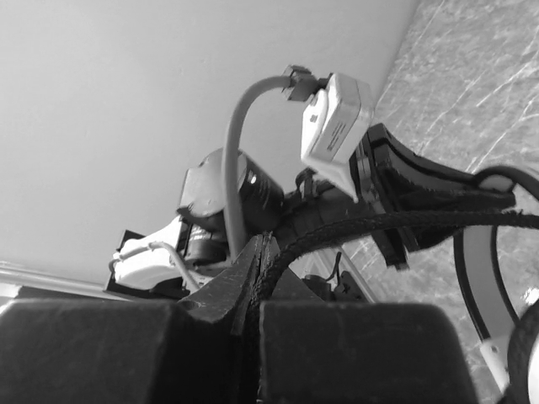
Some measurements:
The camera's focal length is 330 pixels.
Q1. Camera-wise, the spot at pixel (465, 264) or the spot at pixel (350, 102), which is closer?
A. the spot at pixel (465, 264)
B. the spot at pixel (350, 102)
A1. B.

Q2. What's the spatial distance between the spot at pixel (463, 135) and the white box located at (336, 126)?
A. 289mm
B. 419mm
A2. B.

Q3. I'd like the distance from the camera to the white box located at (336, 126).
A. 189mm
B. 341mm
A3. A.

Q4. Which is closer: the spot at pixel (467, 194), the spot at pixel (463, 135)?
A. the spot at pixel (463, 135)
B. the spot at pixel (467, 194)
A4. B.

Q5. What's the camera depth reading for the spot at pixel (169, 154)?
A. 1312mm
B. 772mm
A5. B.

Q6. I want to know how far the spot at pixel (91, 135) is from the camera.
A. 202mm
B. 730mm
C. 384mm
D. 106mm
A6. B.

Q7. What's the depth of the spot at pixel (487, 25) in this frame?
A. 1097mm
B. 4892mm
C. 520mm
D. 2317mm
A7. C.

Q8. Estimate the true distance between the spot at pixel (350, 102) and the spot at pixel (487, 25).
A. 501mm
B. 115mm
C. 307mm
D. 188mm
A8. A.

